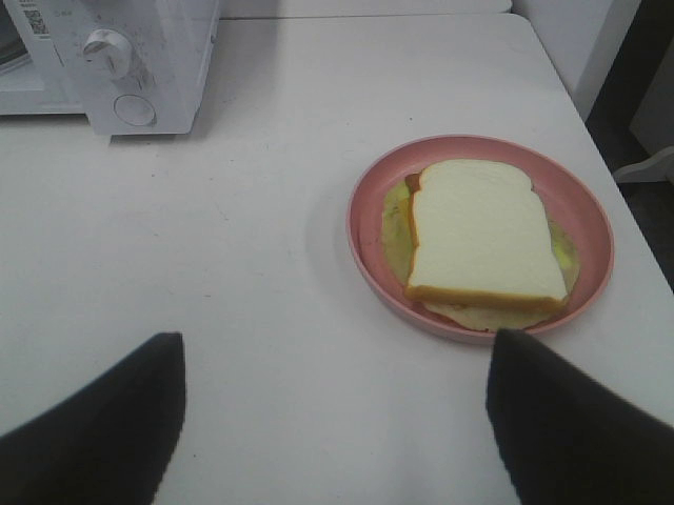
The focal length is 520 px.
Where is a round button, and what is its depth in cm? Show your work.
Location: (134, 109)
Endpoints: (114, 110), (154, 110)
Size in the image = 154 - 114 = 40 px
Physical size: about 3.7 cm
Depth = focal length * physical size / size in the image = 520 * 3.7 / 40 = 48.1 cm
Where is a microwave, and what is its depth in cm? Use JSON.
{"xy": [122, 62], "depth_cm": 43.6}
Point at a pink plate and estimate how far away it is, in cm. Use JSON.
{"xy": [572, 205], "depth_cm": 44.8}
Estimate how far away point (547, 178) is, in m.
0.465
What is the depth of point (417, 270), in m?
0.368
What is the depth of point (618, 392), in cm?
36.1
